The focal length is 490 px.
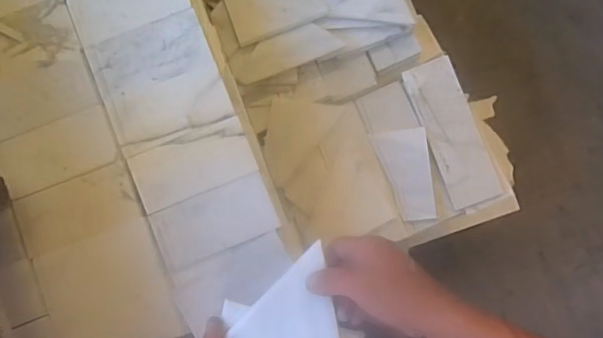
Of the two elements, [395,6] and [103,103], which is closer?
[103,103]

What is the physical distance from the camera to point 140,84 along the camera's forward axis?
0.621 meters

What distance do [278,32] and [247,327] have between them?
464mm

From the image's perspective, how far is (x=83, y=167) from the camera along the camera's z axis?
62.2cm

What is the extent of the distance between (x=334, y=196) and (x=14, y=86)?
0.457 meters

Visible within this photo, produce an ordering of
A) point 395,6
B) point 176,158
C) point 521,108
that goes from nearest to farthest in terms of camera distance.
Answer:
point 176,158, point 395,6, point 521,108

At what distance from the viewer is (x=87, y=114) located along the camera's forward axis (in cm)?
62.1

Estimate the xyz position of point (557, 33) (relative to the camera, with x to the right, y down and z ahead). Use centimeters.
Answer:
(69.3, -36.7, 132.6)

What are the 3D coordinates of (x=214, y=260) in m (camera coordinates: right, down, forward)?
(-0.106, 0.113, 0.599)

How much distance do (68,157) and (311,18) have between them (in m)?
0.399

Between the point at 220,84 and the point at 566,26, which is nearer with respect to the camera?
the point at 220,84

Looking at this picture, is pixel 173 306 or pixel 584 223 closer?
pixel 173 306

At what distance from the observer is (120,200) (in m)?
0.614

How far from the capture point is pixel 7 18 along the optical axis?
0.627 metres

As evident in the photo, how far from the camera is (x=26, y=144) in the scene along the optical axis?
624 mm

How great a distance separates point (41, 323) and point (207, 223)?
0.239 meters

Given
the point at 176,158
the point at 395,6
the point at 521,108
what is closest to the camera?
the point at 176,158

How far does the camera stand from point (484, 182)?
741 mm

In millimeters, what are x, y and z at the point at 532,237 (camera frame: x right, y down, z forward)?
(611, 181, 1297)

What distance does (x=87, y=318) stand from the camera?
2.033 ft

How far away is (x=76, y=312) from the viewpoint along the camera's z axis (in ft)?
2.032

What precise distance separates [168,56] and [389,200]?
0.379 metres

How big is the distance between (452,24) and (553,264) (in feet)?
2.288
